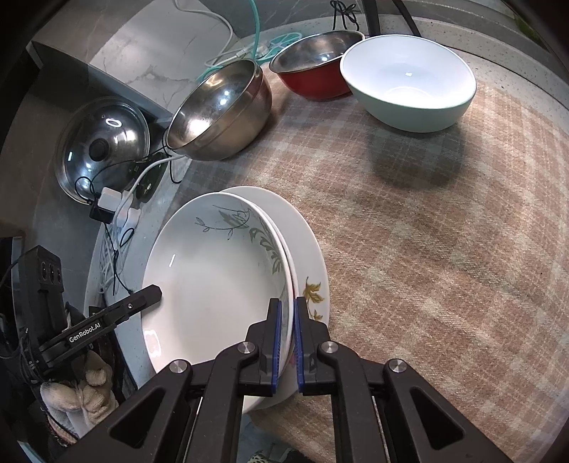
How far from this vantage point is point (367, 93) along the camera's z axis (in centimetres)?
11.3

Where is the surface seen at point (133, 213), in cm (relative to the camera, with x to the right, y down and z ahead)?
(-36.8, -8.1, 43.4)

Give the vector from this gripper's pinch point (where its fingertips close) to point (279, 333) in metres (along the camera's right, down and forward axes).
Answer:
(-0.004, 0.000, -0.040)

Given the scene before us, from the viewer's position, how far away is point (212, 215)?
0.591 ft

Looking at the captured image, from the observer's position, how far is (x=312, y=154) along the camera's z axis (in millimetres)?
194

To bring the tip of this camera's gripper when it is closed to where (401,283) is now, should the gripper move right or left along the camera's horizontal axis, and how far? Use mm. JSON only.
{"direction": "right", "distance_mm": 80}

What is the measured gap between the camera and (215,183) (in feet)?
0.857

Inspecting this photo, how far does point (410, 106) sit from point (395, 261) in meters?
0.106

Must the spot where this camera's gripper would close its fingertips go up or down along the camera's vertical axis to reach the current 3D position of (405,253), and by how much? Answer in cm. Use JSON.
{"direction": "up", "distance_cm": 3.2}

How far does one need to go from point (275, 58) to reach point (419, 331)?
0.303 meters

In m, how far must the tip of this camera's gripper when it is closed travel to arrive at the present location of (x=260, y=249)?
0.049

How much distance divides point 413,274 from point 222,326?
15.3 cm

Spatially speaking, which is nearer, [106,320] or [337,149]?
[106,320]

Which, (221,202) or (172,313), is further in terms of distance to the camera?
(172,313)

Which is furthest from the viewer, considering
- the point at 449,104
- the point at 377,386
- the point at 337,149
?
the point at 337,149

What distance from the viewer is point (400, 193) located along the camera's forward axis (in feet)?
0.481

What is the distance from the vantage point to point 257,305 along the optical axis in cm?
15.6

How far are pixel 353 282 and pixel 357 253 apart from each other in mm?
22

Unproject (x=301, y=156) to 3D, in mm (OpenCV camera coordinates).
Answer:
(15, -87, 200)

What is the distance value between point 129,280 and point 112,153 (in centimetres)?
34.3

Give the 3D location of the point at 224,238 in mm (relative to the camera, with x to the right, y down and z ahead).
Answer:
(-51, -7, 181)

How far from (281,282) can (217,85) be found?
27.2 centimetres

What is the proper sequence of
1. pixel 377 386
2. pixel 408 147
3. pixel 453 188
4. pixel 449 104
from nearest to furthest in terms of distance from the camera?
pixel 377 386, pixel 449 104, pixel 453 188, pixel 408 147

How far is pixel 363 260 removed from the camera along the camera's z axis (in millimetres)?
154

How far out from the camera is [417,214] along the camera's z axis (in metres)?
0.138

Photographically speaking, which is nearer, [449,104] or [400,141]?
[449,104]

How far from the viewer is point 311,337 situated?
0.277ft
